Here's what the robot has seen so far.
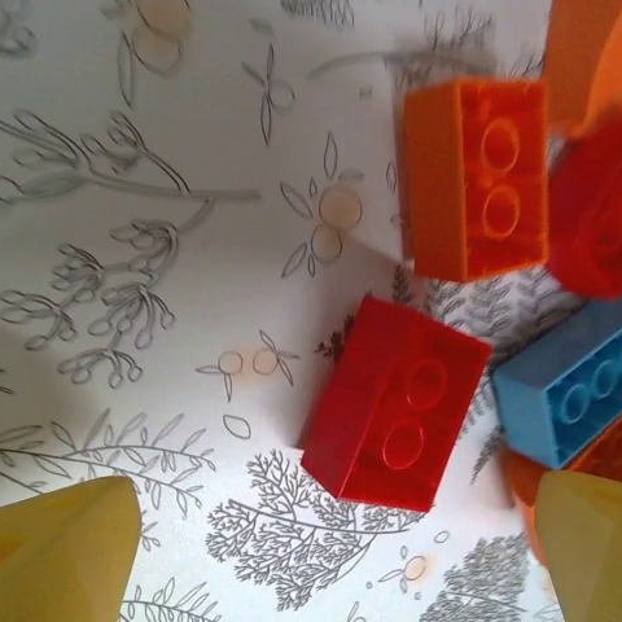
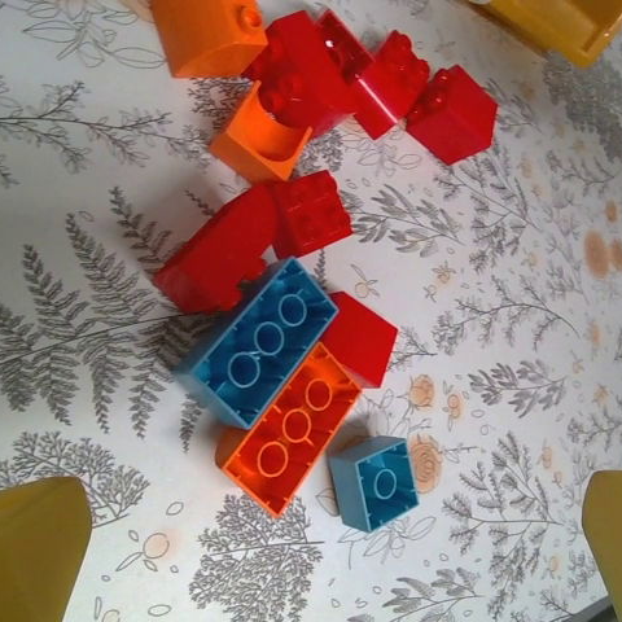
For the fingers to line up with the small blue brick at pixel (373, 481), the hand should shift 1.8 cm to the right.
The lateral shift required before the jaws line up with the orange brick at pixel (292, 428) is 1.7 cm to the left.
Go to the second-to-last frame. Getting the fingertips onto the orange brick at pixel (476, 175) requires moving 3.5 cm to the right, 4.7 cm up and 5.9 cm forward.
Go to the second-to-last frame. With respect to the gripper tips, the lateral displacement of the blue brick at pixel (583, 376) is 8.1 cm to the right.
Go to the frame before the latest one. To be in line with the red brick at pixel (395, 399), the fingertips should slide 1.4 cm to the right.
